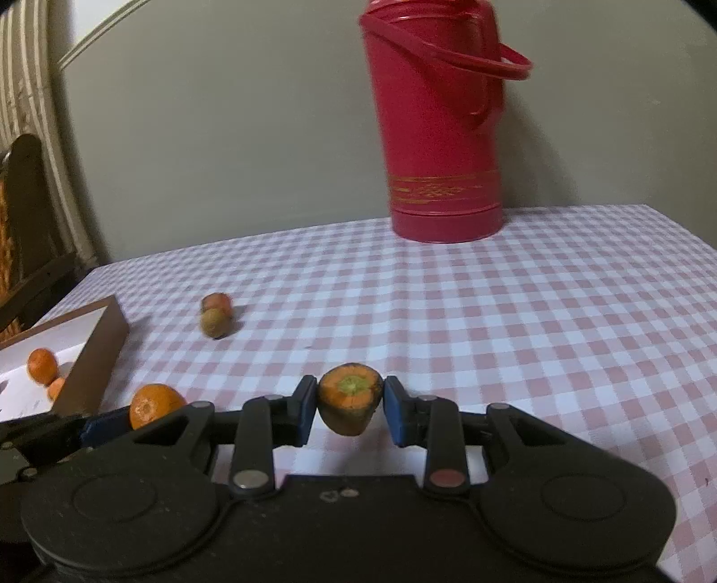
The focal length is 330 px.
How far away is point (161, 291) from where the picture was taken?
39.9 centimetres

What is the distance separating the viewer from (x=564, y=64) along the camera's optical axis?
331mm

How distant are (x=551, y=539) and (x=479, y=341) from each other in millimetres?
193

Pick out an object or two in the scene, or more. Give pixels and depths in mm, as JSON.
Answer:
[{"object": "box", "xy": [94, 354], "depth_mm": 232}, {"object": "held orange", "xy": [154, 406], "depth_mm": 157}]

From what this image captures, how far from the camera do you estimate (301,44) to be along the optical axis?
390mm

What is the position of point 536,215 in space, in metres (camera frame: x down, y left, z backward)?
(-0.122, -0.259, -0.404)

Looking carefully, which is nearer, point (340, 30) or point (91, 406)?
point (91, 406)

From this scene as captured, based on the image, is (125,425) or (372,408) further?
(125,425)

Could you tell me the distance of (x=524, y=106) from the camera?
383 mm

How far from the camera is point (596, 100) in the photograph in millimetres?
344

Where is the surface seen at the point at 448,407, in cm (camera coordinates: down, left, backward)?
(3.0, -2.8, -9.0)

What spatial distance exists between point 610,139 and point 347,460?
585mm

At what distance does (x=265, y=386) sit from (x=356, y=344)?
7.2cm

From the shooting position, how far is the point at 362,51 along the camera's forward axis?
0.387 metres

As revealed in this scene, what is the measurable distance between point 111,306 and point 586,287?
1.530 feet

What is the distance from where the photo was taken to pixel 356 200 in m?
0.511

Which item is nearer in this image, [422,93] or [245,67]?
[422,93]

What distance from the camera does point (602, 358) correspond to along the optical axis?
0.573 feet
